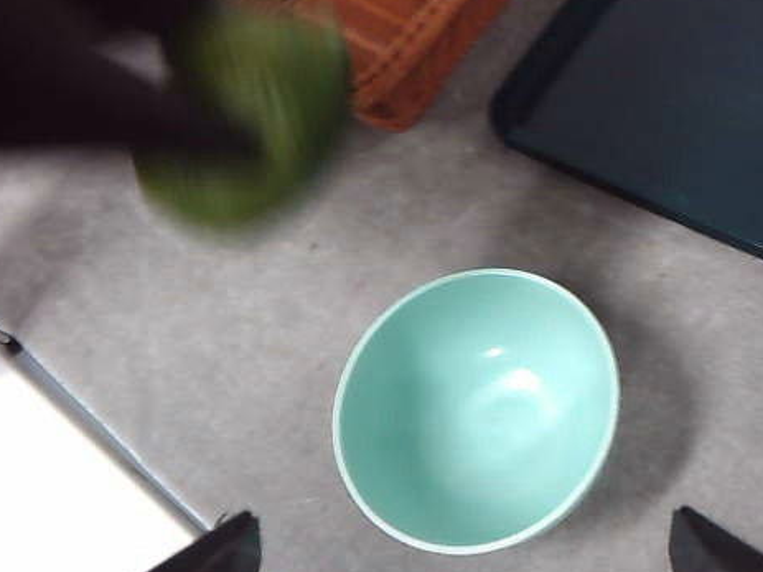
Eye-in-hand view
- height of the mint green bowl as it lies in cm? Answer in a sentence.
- In this pose, the height of the mint green bowl is 5.5 cm.
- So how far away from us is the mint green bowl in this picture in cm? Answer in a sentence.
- In this image, the depth of the mint green bowl is roughly 35.0 cm.
